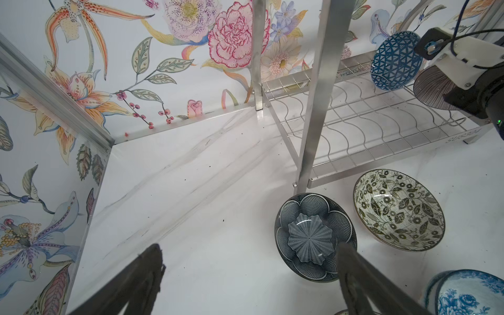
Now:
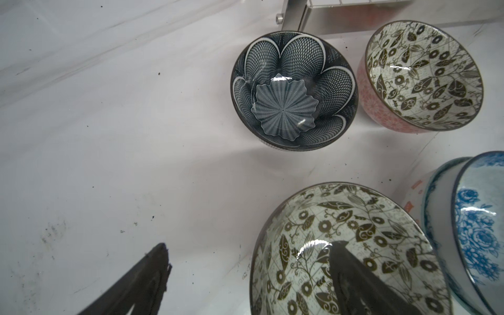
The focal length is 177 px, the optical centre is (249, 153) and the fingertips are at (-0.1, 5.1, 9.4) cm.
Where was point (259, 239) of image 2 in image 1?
out of view
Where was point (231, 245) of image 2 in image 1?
out of view
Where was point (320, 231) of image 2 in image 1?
out of view
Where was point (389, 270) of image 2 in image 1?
out of view
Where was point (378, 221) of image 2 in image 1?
out of view
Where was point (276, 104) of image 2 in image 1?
[304, 234]
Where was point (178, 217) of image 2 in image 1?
out of view
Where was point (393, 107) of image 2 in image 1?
[388, 222]
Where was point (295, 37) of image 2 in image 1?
[307, 195]
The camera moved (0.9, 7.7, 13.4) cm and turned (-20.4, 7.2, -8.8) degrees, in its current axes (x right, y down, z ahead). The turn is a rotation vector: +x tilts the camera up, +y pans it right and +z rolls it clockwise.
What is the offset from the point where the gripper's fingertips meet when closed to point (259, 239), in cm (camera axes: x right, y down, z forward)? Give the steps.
In image 1: out of view, so can't triangulate
Depth ≈ 11.9 cm
Right of the camera ≈ 0.7 cm
Down from the camera ≈ 5.4 cm
Offset = (right, down, depth) - fingertips = (0.7, 5.4, 11.9) - (-0.1, 5.1, 9.4) = (0.8, 0.3, 2.5) cm
If I closed now, would that point be between the fingertips? no
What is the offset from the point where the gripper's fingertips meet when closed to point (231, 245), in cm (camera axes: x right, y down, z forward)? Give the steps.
In image 1: out of view, so can't triangulate
Depth ≈ 17.5 cm
Right of the camera ≈ -1.8 cm
Down from the camera ≈ 8.5 cm
Offset = (right, down, depth) - fingertips = (-1.8, 8.5, 17.5) - (-0.1, 5.1, 9.4) = (-1.7, 3.4, 8.1) cm
If I closed now, would that point be between the fingertips? no
